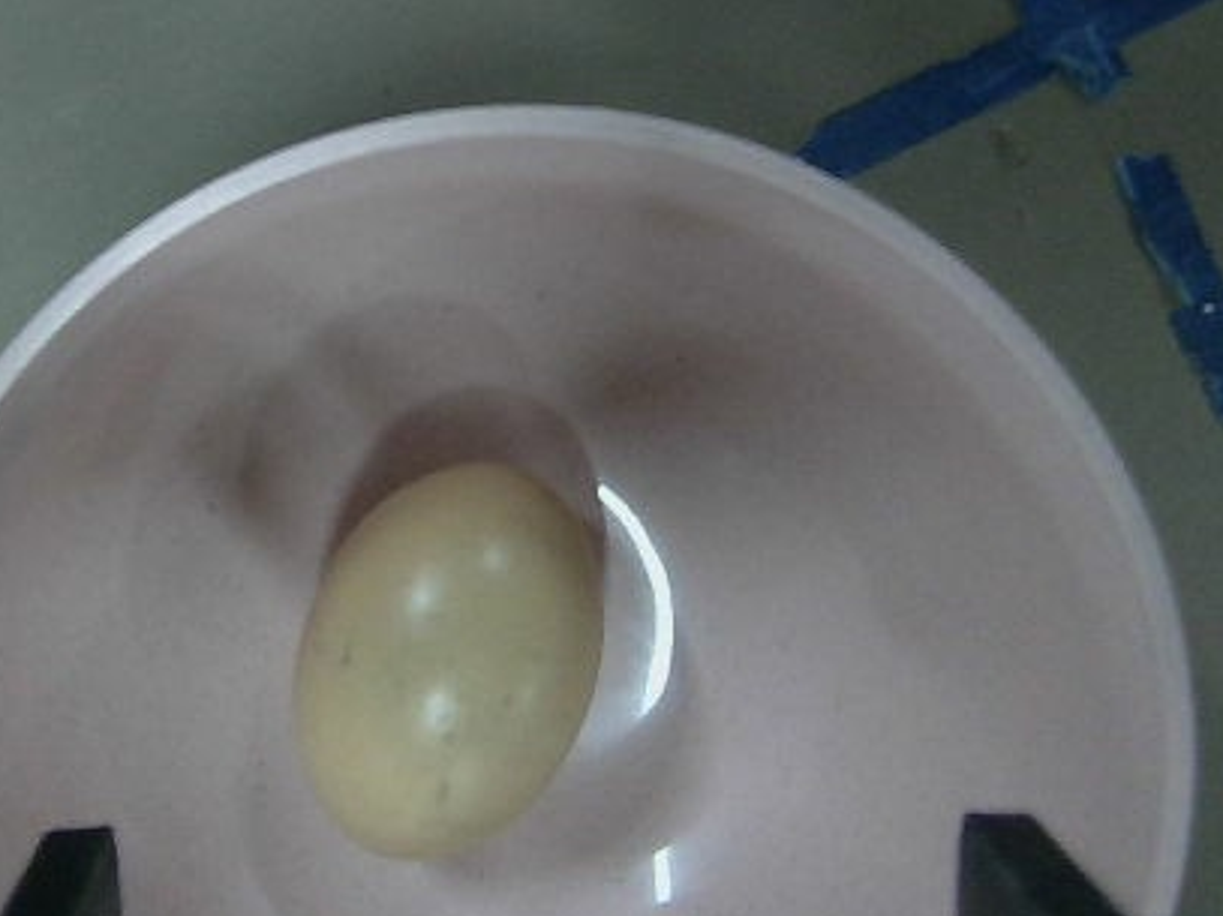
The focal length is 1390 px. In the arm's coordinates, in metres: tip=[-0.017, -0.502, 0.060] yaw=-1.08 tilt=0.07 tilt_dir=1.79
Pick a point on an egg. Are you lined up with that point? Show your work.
Egg: at (455, 629)
Going straight down, the gripper lands at: (525, 773)
Error right in the image ~ -0.009 m
Error up in the image ~ 0.019 m
Image right, in the arm's axes = (cos(yaw), sin(yaw)) = (cos(-1.08), sin(-1.08)) = (0.471, -0.882)
Image up, in the arm's axes = (-sin(yaw), cos(yaw)) = (0.882, 0.471)
Move = error right * image right + error up * image up = -0.009 * (0.471, -0.882) + 0.019 * (0.882, 0.471) = (0.013, 0.017) m
Target = tip + move = (-0.017, -0.502) + (0.013, 0.017) = (-0.004, -0.485) m
Length of the move = sqrt(0.013**2 + 0.017**2) = 0.021 m
Lined up (within 0.02 m)? 0.021 >= 0.02, so no
